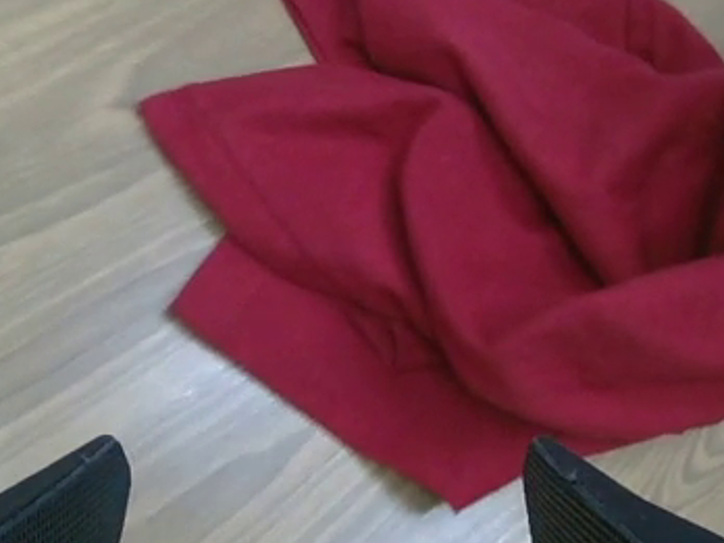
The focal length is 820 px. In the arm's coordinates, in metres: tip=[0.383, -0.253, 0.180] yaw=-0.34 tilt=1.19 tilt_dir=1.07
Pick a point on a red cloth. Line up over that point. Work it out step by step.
Red cloth: at (519, 219)
Where the gripper would land: (170, 524)
Error right in the picture ≈ 0.135 m
Error up in the picture ≈ 0.129 m
Picture right, in the arm's axes = (cos(yaw), sin(yaw)) = (cos(-0.34), sin(-0.34)) = (0.943, -0.333)
Picture up, in the arm's axes = (-sin(yaw), cos(yaw)) = (0.333, 0.943)
Move = error right · picture right + error up · picture up = 0.135 · (0.943, -0.333) + 0.129 · (0.333, 0.943) = (0.170, 0.077) m
New position = tip + move = (0.383, -0.253) + (0.170, 0.077) = (0.553, -0.176) m
Length of the move = √(0.170² + 0.077²) = 0.187 m
Lined up already (within 0.02 m)? 0.187 ≥ 0.02, so no
